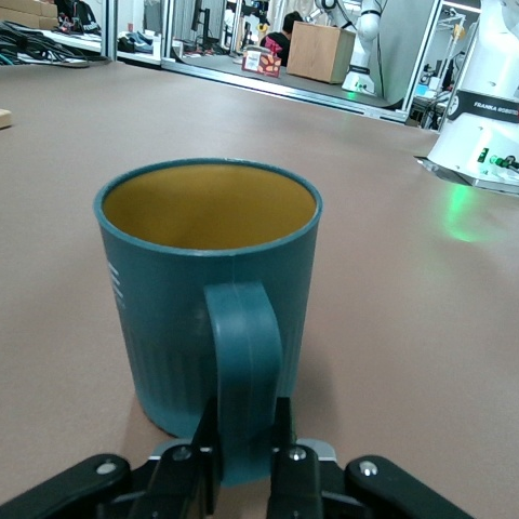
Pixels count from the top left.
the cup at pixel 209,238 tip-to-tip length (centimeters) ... 11.2
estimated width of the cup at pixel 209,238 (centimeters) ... 6.5
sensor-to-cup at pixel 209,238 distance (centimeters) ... 18.5
